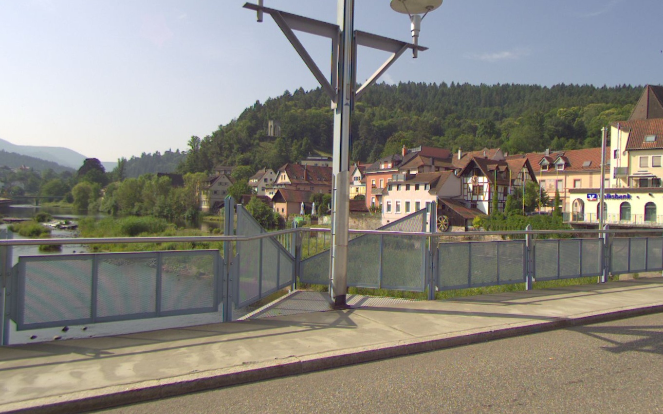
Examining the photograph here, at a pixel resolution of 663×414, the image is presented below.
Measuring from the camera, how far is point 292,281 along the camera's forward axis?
7850 millimetres

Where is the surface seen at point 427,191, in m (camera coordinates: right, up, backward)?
(15.45, 2.39, -76.94)

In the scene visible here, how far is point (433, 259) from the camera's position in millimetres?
7459

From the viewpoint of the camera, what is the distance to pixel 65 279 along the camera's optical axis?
16.2 ft

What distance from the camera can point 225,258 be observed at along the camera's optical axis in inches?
229

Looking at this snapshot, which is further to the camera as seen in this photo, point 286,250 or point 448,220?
point 448,220

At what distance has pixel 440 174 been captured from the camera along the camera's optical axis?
253ft

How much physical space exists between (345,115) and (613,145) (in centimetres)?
7498

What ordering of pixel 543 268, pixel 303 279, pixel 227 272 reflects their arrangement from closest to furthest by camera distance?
1. pixel 227 272
2. pixel 303 279
3. pixel 543 268

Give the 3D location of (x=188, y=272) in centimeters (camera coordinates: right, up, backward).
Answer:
(-167, -73, -562)

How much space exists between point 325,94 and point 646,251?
27.5ft

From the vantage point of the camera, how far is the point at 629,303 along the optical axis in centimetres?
703

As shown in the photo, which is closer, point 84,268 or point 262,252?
point 84,268

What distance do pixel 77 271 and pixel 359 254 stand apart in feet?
13.1

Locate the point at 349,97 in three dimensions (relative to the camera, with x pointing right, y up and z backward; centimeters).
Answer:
(26, 150, -675)

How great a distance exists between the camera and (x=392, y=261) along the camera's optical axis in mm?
7574

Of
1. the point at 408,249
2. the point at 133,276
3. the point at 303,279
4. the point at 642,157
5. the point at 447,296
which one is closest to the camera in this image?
the point at 133,276

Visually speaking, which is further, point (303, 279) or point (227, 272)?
point (303, 279)

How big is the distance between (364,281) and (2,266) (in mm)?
4794

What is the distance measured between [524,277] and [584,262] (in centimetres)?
177

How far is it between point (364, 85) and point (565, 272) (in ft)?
17.5

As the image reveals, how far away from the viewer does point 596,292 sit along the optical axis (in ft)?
25.7

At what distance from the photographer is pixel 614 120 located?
6938 cm
